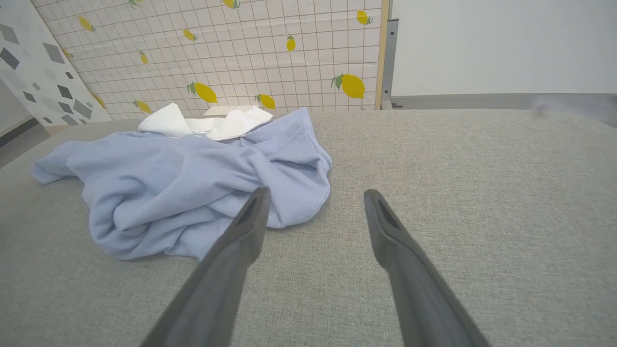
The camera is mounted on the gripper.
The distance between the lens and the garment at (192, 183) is 20.6 cm.
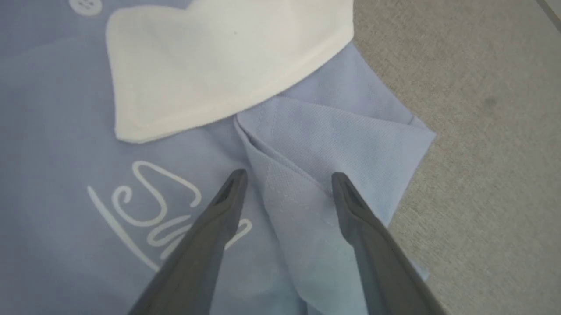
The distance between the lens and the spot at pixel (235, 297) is 10.3 cm.
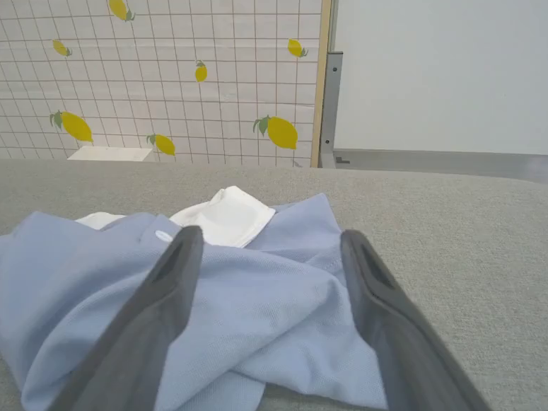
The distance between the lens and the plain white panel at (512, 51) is 93.2 cm.
